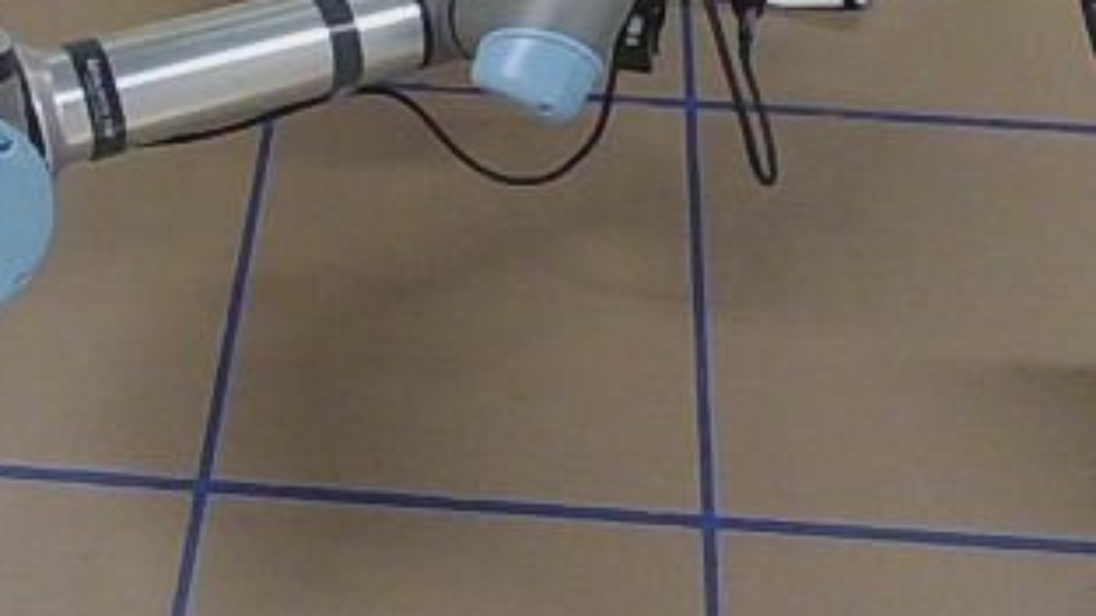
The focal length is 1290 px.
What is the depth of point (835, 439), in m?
1.04
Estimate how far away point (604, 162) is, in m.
1.20
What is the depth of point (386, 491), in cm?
101.6
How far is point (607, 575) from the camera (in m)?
0.98
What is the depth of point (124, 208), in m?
1.17
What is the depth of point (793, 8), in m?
1.30
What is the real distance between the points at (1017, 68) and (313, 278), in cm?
71.1
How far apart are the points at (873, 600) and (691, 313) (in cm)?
26.4
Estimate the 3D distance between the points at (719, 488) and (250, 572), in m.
0.37
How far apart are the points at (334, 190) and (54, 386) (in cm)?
29.3
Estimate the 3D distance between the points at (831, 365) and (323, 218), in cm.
45.5
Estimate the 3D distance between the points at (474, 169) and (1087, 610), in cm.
59.8
